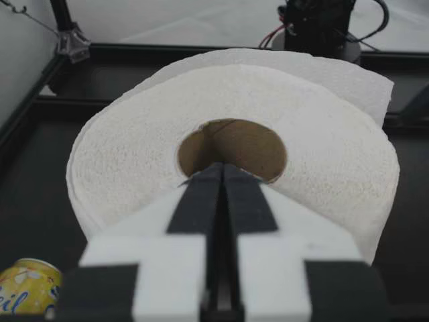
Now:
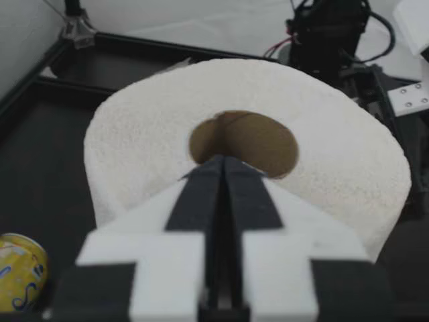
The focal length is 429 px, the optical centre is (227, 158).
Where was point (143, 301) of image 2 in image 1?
on the gripper
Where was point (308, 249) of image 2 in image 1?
on the gripper
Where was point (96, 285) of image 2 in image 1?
on the gripper
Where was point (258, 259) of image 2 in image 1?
moved
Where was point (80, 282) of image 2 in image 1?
on the gripper
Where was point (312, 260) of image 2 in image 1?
on the gripper
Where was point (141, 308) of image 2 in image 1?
on the gripper
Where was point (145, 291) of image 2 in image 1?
on the gripper
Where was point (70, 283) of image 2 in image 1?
on the gripper
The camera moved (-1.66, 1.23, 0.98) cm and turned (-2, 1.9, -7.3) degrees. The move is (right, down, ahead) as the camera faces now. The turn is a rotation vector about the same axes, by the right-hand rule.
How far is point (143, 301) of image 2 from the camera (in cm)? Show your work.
In image 1: it moves with the camera, so can't triangulate
Depth by eye ≈ 5.7 cm
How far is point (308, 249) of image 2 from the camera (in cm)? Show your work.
In image 1: it moves with the camera, so can't triangulate
Depth by eye ≈ 6.7 cm
